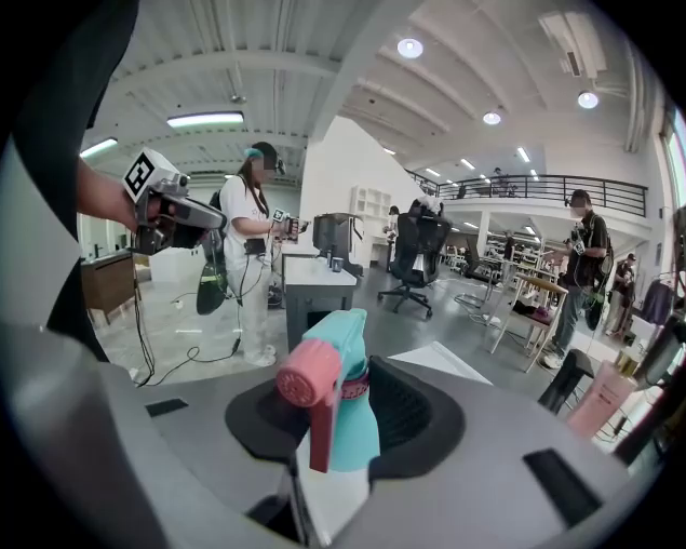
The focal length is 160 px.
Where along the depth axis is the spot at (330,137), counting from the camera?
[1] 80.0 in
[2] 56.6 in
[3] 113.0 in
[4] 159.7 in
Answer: 3
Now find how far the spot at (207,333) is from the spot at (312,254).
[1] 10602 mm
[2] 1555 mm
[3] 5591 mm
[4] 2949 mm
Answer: 2
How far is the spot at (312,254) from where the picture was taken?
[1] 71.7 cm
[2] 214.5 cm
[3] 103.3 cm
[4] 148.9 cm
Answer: 2
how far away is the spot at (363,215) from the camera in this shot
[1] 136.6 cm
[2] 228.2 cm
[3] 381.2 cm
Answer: 3
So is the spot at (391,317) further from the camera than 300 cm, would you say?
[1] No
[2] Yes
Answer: 1
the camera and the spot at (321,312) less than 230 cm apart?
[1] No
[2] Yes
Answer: 2
